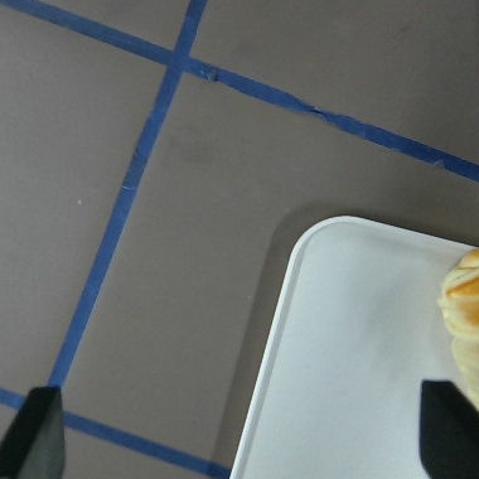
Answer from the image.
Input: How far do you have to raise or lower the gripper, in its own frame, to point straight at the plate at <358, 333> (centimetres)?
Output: Down 6.0 centimetres.
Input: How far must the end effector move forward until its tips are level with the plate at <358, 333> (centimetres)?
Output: Approx. 20.9 centimetres.
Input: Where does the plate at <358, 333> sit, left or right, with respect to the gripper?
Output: Right.
